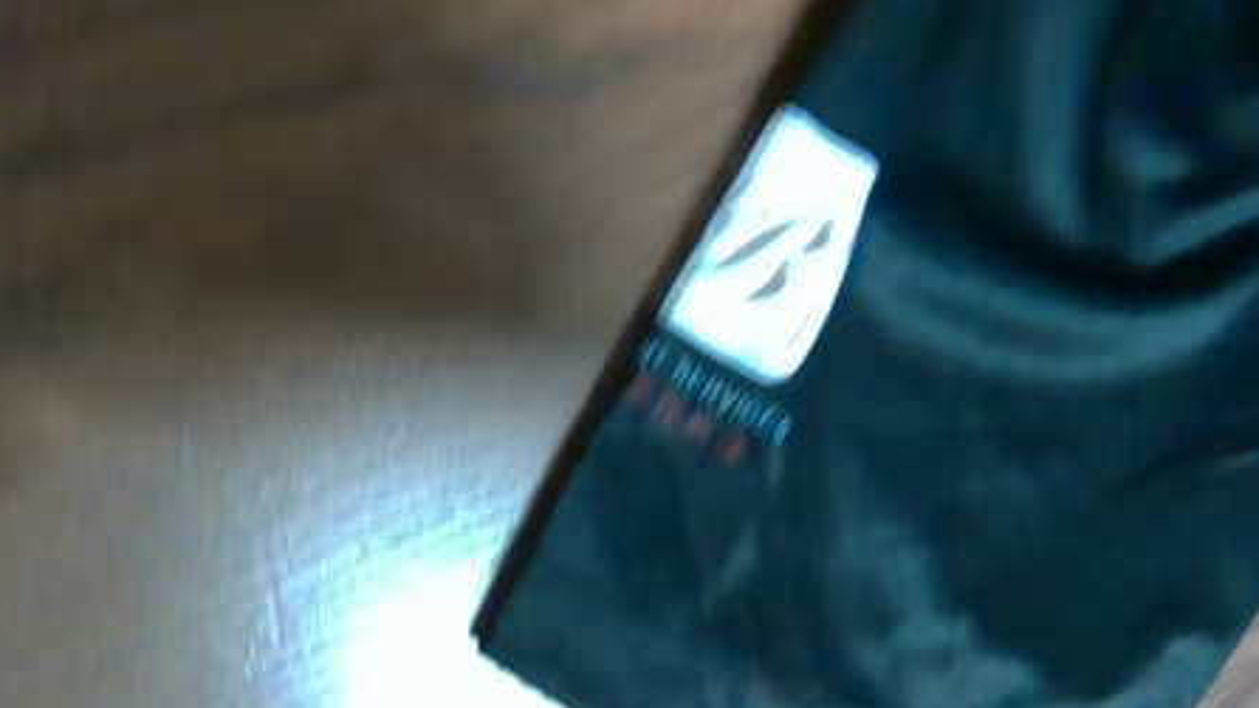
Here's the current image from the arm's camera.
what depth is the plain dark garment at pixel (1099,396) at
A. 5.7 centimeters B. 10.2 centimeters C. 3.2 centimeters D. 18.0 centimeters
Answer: D.
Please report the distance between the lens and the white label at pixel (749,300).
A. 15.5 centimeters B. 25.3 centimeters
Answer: A.
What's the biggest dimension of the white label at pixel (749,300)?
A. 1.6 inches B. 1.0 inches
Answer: A.
